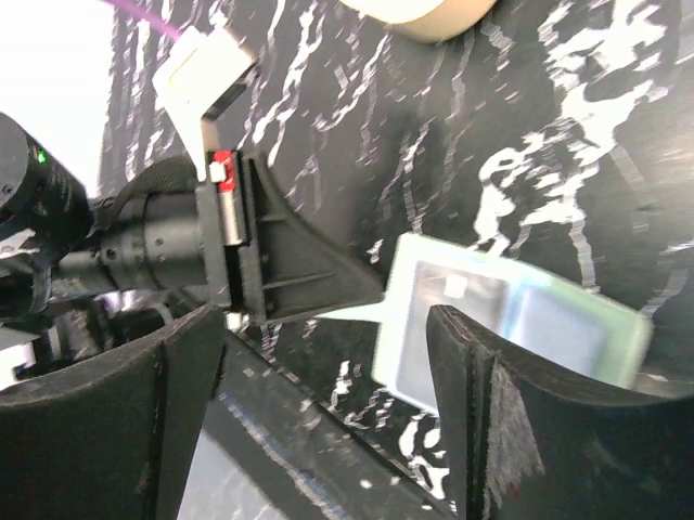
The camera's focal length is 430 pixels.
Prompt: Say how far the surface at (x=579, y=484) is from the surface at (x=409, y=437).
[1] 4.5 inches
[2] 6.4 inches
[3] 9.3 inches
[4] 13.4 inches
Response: [3] 9.3 inches

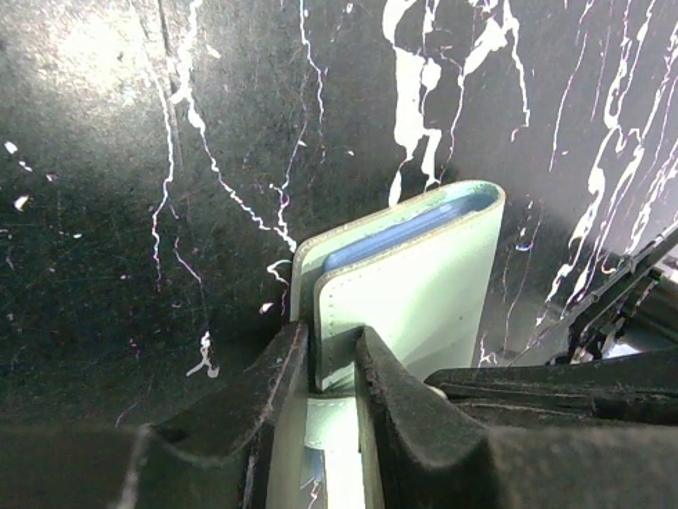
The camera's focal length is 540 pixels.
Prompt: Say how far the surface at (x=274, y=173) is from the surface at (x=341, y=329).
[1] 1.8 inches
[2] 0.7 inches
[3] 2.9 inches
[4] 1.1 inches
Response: [1] 1.8 inches

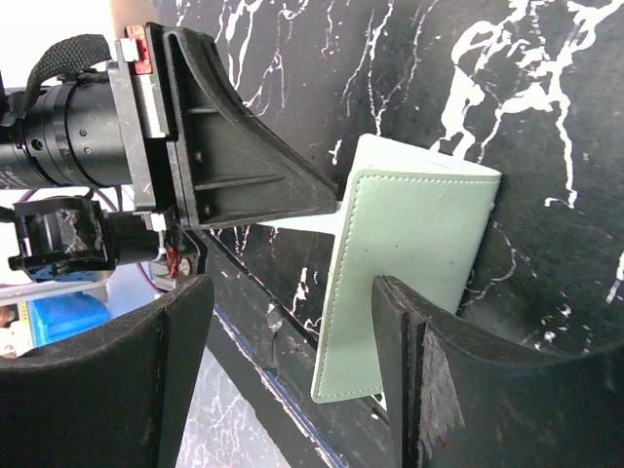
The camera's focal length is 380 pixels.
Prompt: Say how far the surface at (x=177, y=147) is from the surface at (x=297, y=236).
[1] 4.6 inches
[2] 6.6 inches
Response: [1] 4.6 inches

